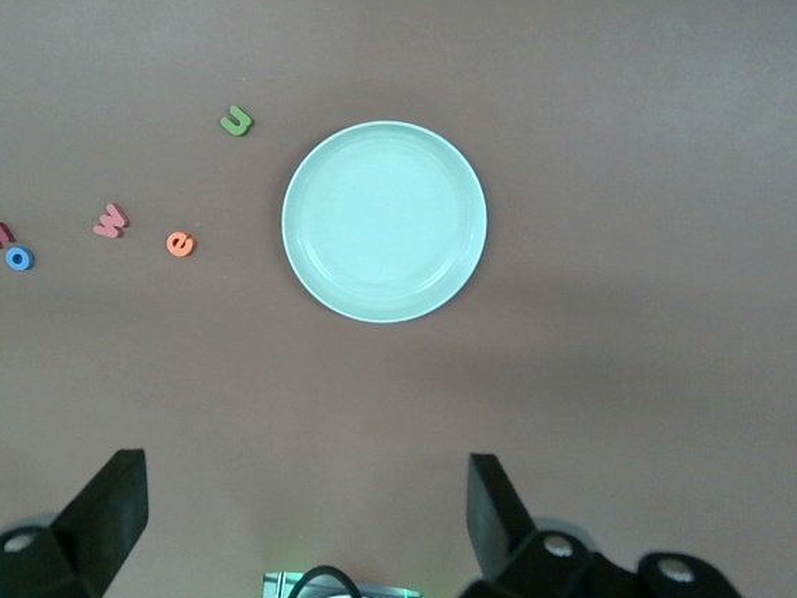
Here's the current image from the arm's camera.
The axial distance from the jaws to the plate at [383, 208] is 15.4 inches.
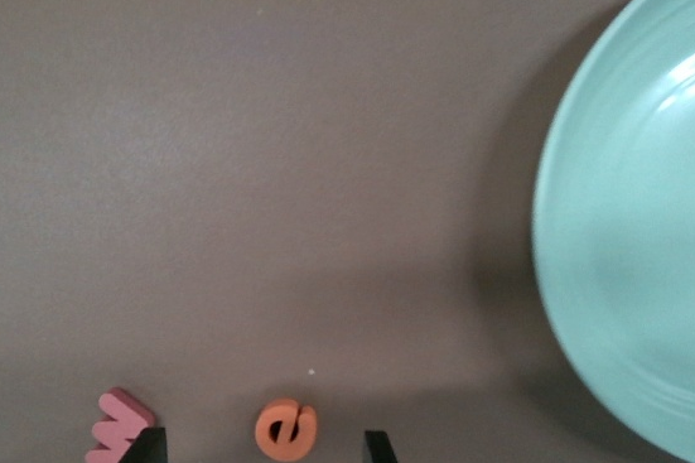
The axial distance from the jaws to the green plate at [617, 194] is 1.2 inches.
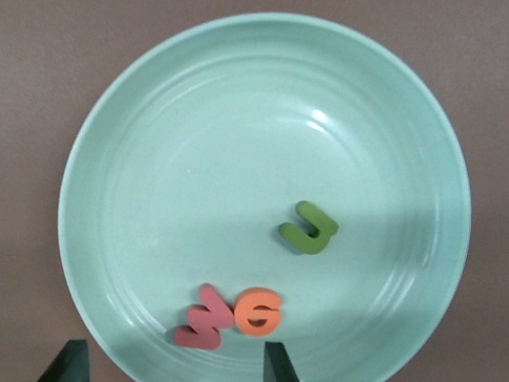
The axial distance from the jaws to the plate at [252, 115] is 2.1 inches.
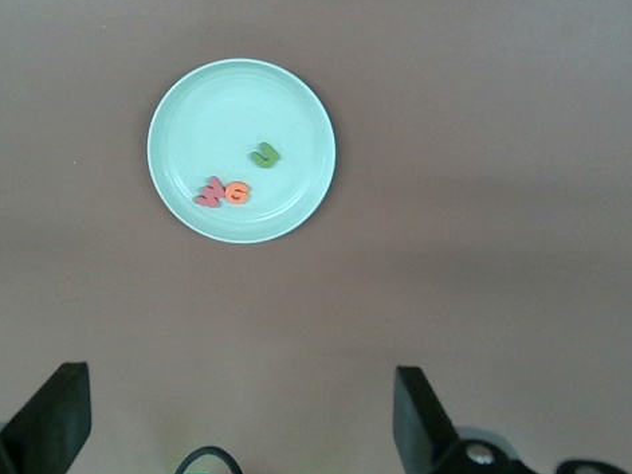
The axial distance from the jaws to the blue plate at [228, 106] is 15.9 inches.
